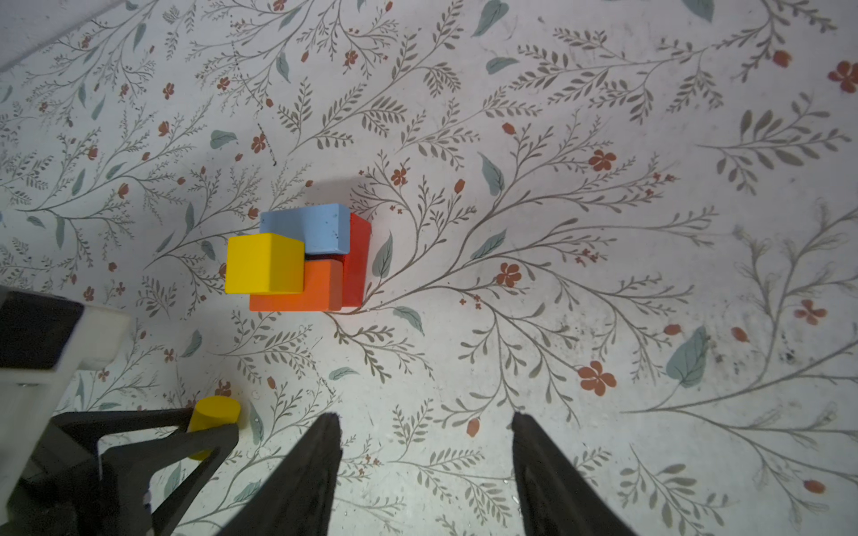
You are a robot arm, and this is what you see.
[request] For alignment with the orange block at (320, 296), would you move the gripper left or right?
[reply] Left.
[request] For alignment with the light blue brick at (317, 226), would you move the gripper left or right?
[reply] Left.
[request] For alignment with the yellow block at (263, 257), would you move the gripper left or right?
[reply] Left.
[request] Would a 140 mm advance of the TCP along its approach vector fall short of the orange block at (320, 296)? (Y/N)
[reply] N.
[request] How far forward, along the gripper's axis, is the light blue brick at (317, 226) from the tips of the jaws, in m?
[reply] 0.117 m.
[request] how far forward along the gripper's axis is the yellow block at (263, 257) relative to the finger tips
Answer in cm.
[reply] 8.3 cm.
